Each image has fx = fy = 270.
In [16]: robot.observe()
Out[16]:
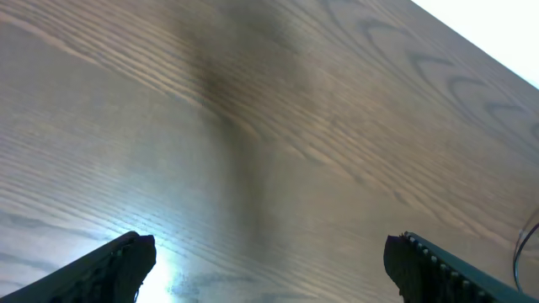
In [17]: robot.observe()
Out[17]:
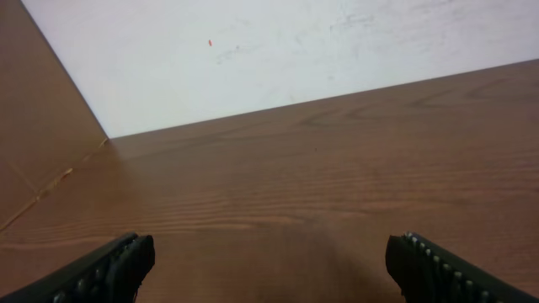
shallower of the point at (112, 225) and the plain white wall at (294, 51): point at (112, 225)
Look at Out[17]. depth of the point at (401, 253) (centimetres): 10
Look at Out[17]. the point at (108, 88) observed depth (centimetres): 63
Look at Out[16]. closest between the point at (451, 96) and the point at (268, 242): point at (268, 242)
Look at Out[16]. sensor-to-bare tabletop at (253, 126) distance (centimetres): 39
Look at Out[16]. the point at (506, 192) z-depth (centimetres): 53
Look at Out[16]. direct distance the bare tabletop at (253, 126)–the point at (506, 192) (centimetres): 52
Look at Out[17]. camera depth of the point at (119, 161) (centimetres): 58
